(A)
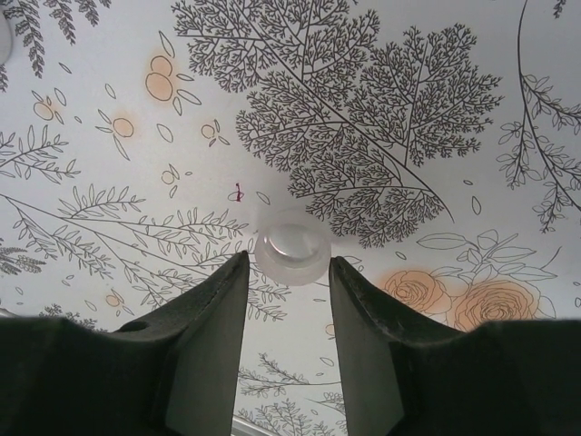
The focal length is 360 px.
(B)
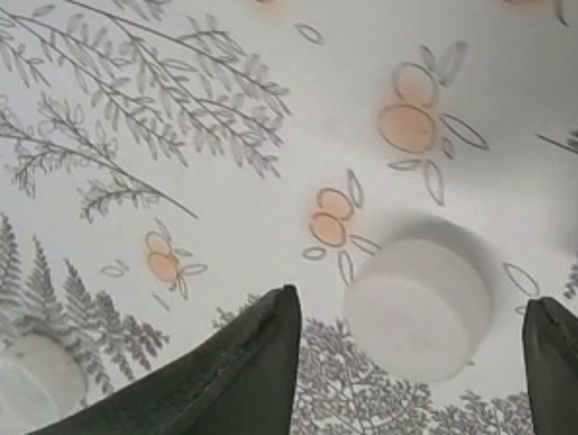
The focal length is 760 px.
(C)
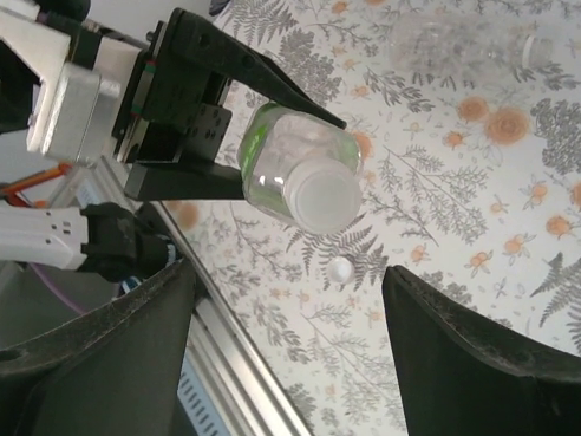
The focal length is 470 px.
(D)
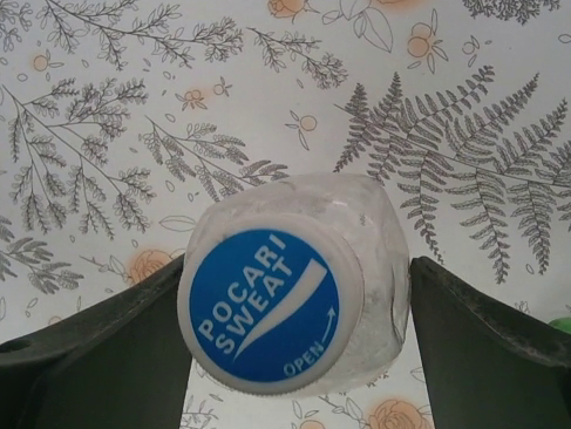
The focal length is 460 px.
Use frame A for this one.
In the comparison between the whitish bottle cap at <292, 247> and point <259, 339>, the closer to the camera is the whitish bottle cap at <292, 247>.
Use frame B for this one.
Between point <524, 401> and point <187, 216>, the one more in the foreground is point <524, 401>.
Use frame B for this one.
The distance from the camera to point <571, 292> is 16 cm.
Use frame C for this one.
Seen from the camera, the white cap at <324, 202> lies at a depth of 20 cm.
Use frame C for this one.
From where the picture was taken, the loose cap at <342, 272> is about 52 cm away.
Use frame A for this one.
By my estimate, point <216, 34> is 13 cm from the camera.
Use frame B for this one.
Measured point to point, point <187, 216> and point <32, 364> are 9 cm apart.
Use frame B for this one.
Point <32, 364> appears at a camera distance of 27 cm.
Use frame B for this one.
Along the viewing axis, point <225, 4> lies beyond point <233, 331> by 5 cm.
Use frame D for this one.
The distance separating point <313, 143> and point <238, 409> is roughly 14 cm.
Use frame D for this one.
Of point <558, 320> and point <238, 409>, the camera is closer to point <558, 320>.
